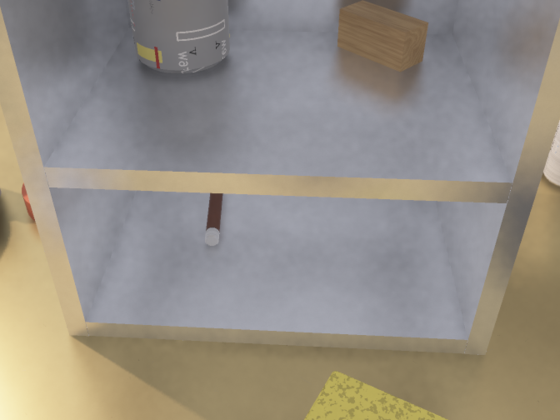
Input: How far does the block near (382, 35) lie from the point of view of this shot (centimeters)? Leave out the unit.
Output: 56.5
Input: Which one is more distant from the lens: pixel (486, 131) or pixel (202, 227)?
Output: pixel (202, 227)
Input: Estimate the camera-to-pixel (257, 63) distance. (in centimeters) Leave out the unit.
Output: 58.0
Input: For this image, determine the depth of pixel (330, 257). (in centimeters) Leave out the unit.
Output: 61.4
